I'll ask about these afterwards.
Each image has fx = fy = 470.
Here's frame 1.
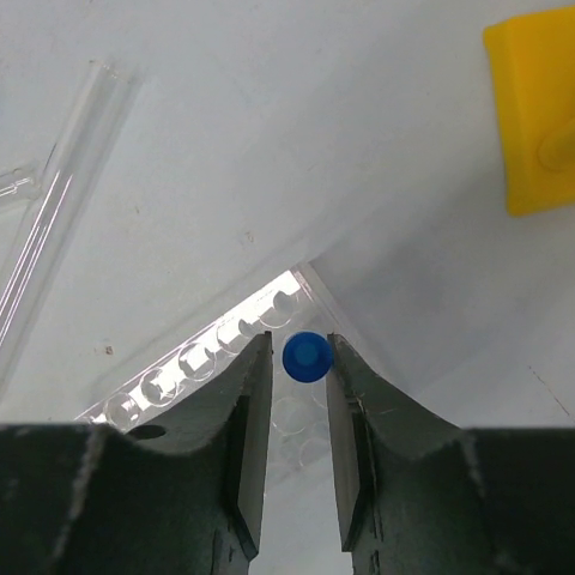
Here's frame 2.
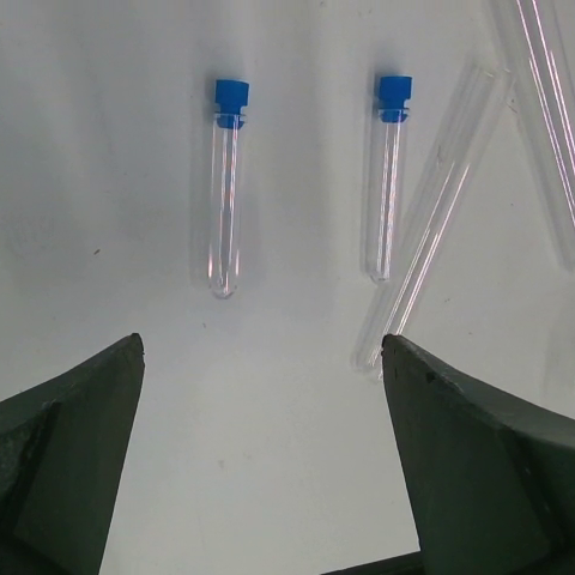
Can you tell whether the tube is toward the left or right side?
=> Right.
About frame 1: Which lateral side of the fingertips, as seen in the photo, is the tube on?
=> Left.
